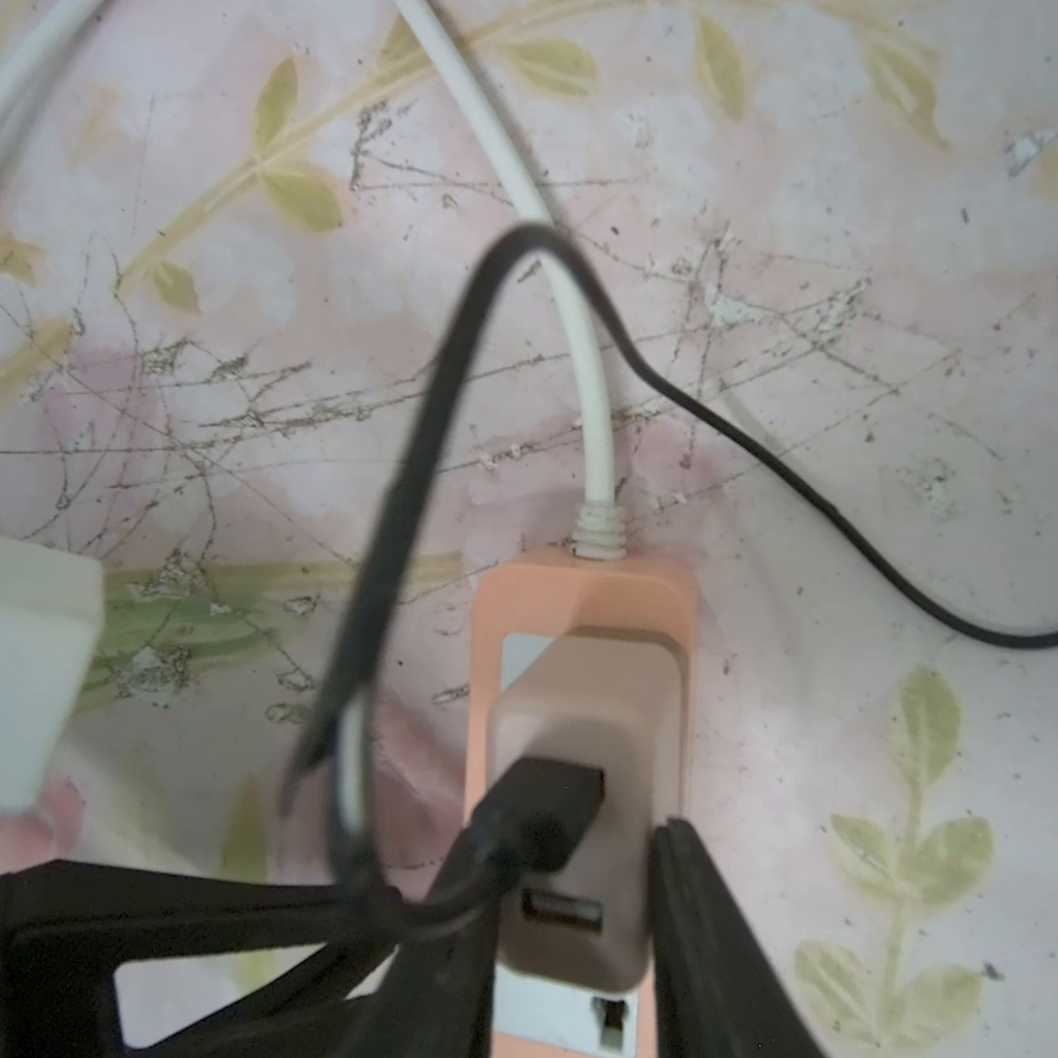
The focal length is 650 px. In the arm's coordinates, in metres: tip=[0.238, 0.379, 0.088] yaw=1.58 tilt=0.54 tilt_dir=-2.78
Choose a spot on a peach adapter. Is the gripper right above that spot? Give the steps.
Peach adapter: at (583, 703)
Going straight down, the gripper lands at: (571, 858)
Error right in the picture: about 0.002 m
Error up in the picture: about 0.022 m
Picture right, in the arm's axes = (cos(yaw), sin(yaw)) = (cos(1.58), sin(1.58)) = (-0.009, 1.000)
Picture up, in the arm's axes = (-sin(yaw), cos(yaw)) = (-1.000, -0.009)
Move = error right * picture right + error up * picture up = 0.002 * (-0.009, 1.000) + 0.022 * (-1.000, -0.009) = (-0.022, 0.002) m
Goal = tip + move = (0.238, 0.379) + (-0.022, 0.002) = (0.216, 0.381) m
Length of the move = sqrt((-0.022)^2 + 0.002^2) = 0.022 m
Lined up (within 0.02 m)? 0.022 >= 0.02, so no
